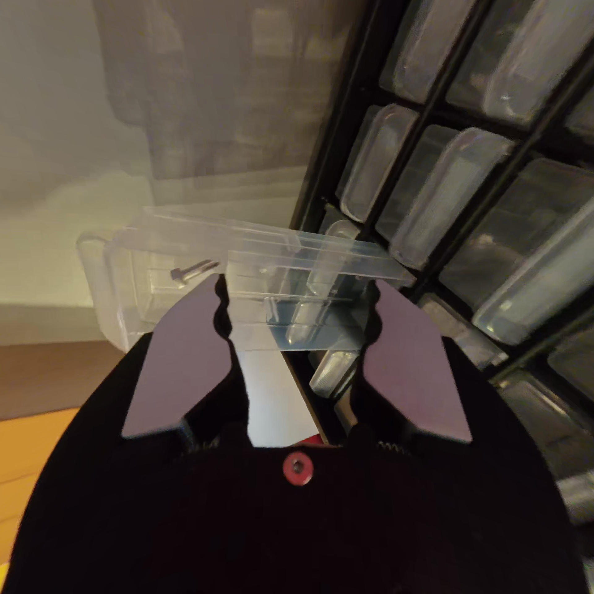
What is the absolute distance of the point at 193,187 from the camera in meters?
0.15

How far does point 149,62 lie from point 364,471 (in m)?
0.17

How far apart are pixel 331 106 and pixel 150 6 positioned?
0.10 metres

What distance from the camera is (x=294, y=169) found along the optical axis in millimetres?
170

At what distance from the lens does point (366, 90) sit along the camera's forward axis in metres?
0.14

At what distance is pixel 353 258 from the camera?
127 millimetres

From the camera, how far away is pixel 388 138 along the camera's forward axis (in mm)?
123

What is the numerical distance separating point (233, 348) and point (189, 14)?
5.55 inches

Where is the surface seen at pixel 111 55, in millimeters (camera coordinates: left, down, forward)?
(78, -101, 104)

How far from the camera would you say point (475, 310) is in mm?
102

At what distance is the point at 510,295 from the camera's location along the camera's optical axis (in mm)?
82

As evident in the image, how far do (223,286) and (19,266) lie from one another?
4.84 inches

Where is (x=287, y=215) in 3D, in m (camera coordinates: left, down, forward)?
(0.007, -0.063, 0.193)

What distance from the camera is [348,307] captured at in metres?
0.17

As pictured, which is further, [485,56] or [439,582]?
[485,56]

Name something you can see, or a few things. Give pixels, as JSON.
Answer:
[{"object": "clear plastic drawer", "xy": [249, 272]}]

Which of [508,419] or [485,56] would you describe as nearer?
[508,419]

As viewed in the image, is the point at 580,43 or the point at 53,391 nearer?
the point at 580,43
